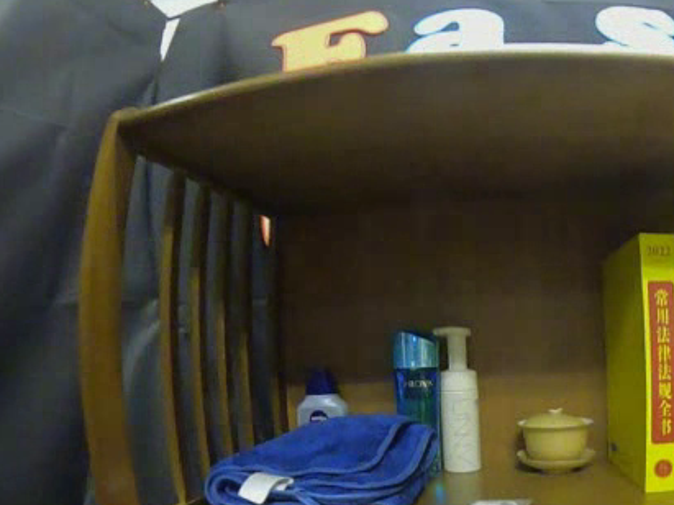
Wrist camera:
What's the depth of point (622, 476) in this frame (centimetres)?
45.1 centimeters

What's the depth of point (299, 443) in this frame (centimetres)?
46.5 centimeters

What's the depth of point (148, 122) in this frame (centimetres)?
45.1 centimeters

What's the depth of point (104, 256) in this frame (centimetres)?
39.9 centimeters

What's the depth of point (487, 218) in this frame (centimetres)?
68.0 centimeters

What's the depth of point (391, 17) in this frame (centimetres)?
132.0 centimeters

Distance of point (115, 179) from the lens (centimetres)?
43.0 centimeters

